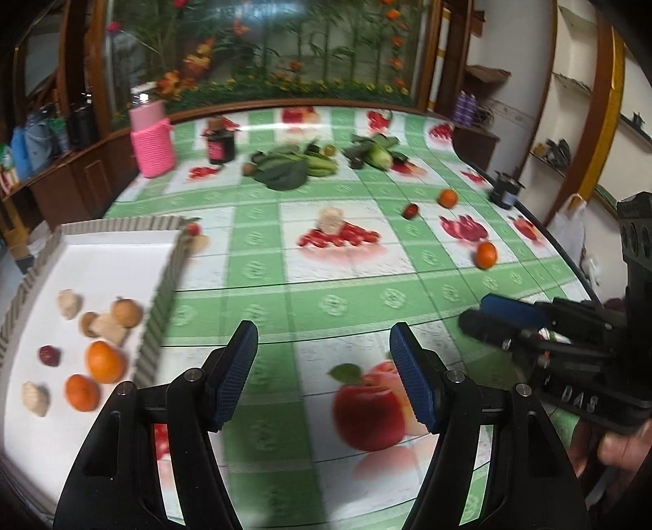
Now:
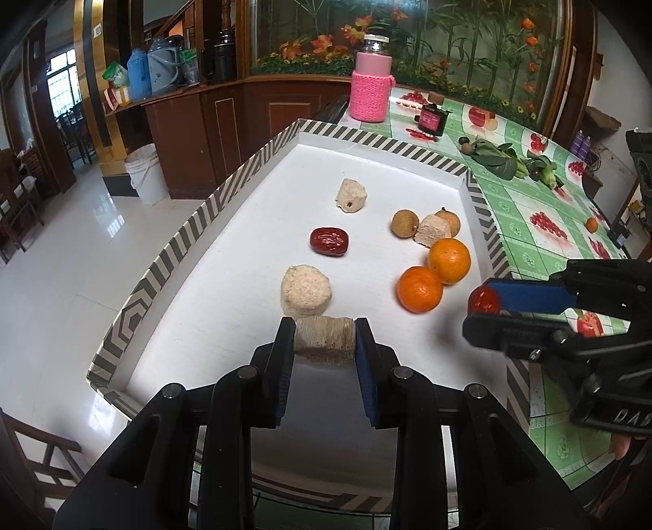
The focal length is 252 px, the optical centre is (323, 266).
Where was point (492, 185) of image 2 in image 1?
[257, 209]
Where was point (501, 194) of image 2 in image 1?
[266, 217]
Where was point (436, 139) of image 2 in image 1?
[222, 168]
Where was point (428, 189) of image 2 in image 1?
[147, 260]
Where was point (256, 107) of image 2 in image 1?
[121, 162]
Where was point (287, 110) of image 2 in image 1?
hidden
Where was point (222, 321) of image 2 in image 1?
out of view
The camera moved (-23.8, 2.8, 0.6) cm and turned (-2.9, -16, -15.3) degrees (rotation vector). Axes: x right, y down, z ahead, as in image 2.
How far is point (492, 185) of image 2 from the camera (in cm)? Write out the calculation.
Match in image 1: (257, 209)
Lens distortion: too large to triangulate
Estimated depth ≈ 31.4 cm
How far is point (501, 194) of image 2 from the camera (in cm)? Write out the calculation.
Match in image 1: (266, 217)
Lens distortion: too large to triangulate
Estimated depth ≈ 30.1 cm
